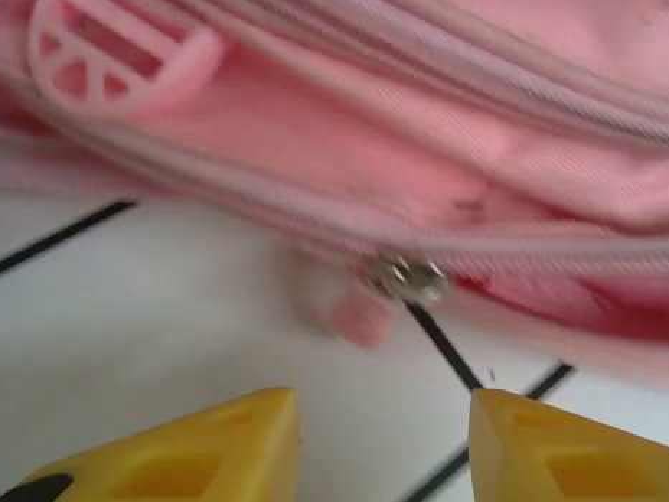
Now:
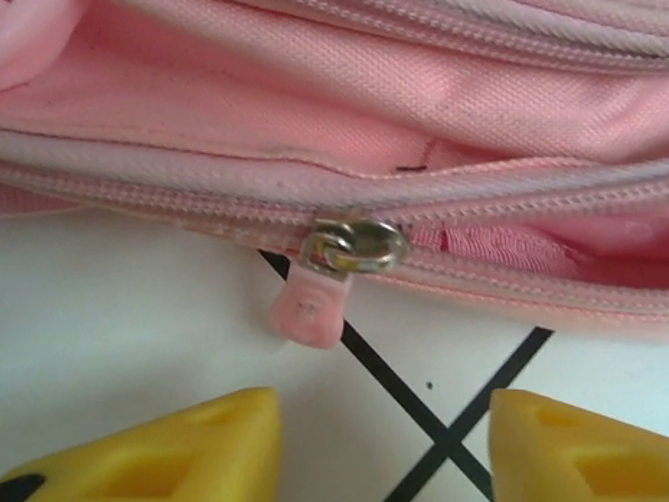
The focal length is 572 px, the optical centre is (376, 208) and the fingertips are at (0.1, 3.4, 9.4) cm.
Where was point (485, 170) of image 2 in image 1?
[521, 231]
